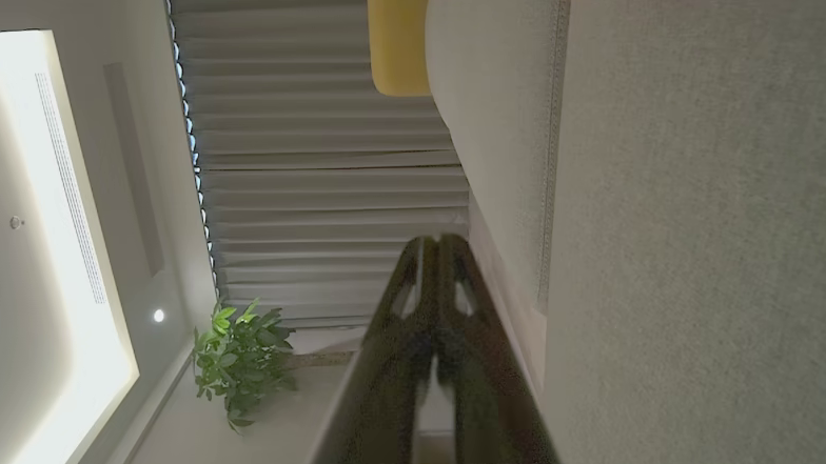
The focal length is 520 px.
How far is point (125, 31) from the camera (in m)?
3.36
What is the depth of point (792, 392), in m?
0.15
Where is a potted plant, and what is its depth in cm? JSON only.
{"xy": [241, 348], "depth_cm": 339.0}
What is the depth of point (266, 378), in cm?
342.9
